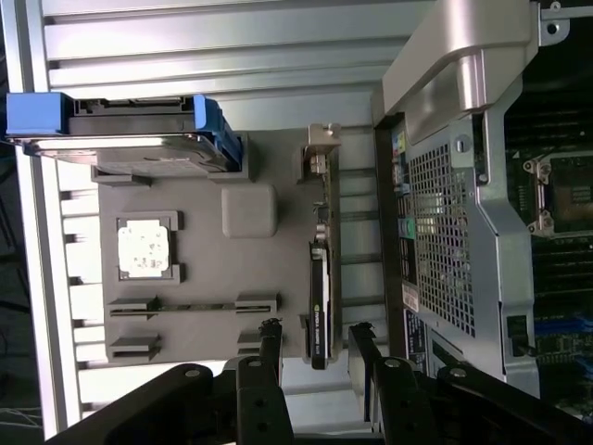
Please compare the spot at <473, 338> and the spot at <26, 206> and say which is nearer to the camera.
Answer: the spot at <473, 338>
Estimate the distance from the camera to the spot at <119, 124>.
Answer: ~181 mm
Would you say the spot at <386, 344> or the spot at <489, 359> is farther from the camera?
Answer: the spot at <386, 344>
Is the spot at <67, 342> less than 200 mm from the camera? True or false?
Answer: false
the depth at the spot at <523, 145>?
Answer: ~319 mm
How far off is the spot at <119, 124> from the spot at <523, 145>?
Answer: ~321 mm
